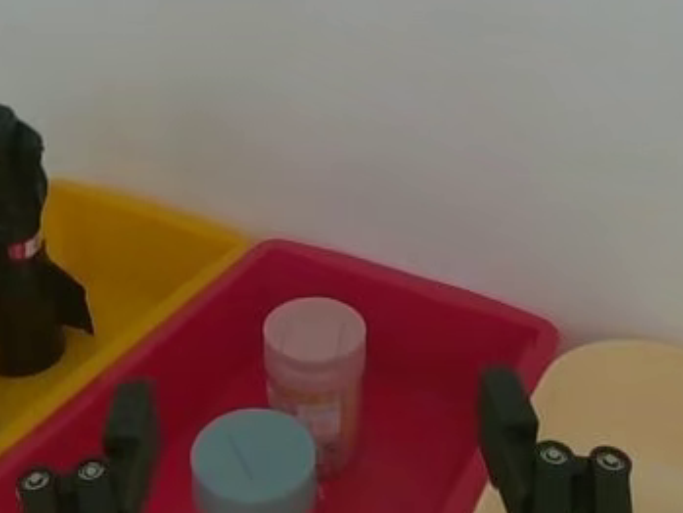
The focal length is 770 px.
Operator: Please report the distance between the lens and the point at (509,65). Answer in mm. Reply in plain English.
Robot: Depth: 364 millimetres.
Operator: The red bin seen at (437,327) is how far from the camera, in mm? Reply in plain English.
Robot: Depth: 428 millimetres.
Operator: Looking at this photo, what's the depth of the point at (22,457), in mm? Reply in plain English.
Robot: It's roughly 313 millimetres from the lens.
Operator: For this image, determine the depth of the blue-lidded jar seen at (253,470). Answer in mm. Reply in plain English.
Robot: Around 295 millimetres.
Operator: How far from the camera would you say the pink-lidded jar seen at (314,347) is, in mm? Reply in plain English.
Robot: Roughly 362 millimetres from the viewpoint.
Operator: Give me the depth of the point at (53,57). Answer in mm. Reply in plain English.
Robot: It's roughly 504 millimetres from the lens.
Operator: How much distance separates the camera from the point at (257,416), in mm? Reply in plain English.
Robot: 319 millimetres or so.
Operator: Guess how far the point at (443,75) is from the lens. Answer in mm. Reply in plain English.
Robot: 382 millimetres from the camera.
